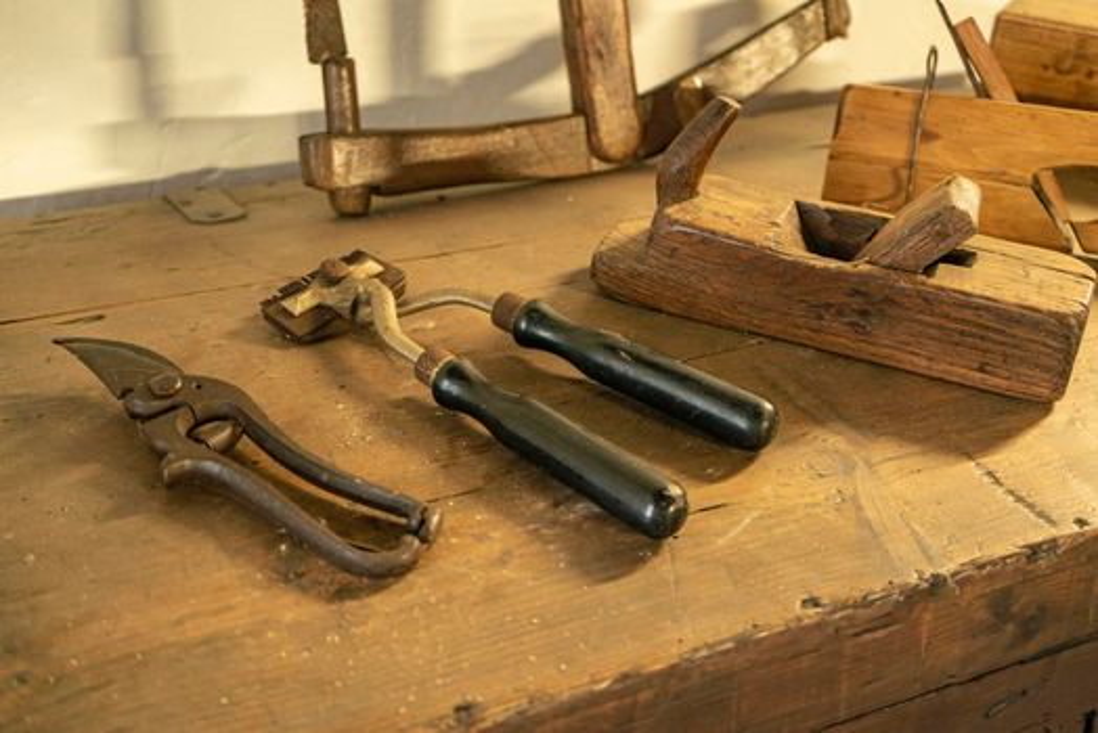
- What's the range from the camera to the wooden hand plane seen at (851,275)? (Unit: cm) Tell me briefly.
- It's roughly 88.1 cm from the lens.
- Compare point (1052,478) with point (388,181): which one is closer to the camera? Tell me briefly.
- Point (1052,478) is nearer.
- What's the depth to point (493,350)? (Unit: cm) Tell me briefly.
- Around 91.4 cm.
- In three-dimensional space, how far apart are point (281,340) and the wooden hand plane seen at (851,275)? (Unit: cm) Tell me briefly.
- Roughly 27.9 cm in a straight line.
- Tell me the distance between the camera and point (281,340). (Unit: cm) Tell me briefly.
- 92.6 cm from the camera.
